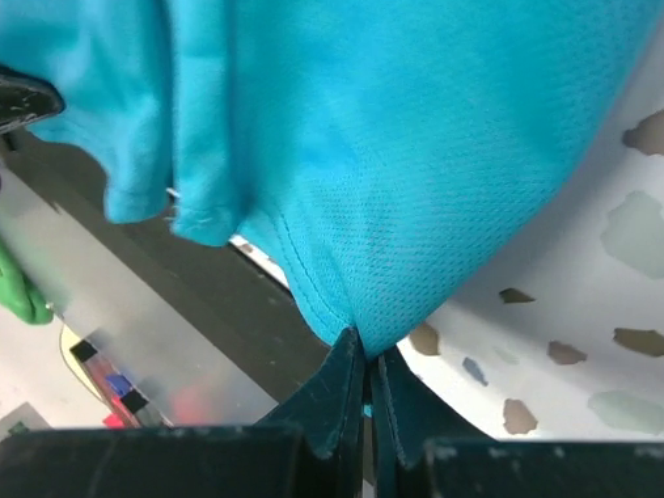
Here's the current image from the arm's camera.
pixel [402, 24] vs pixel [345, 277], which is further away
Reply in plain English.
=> Ranking pixel [402, 24] and pixel [345, 277] by depth, the farther comes out as pixel [345, 277].
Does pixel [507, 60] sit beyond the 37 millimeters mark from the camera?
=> Yes
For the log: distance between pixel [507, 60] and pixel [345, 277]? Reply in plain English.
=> A straight line from pixel [507, 60] to pixel [345, 277] would be 67 millimeters long.
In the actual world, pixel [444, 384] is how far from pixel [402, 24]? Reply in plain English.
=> Between pixel [444, 384] and pixel [402, 24], the distance is 124 millimeters.
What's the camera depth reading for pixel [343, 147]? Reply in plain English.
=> The camera sees pixel [343, 147] at a depth of 133 millimeters.
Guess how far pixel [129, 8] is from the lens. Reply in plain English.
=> The camera sees pixel [129, 8] at a depth of 157 millimeters.
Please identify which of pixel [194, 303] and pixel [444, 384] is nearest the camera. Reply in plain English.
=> Measured from the camera, the closer of pixel [194, 303] and pixel [444, 384] is pixel [444, 384].
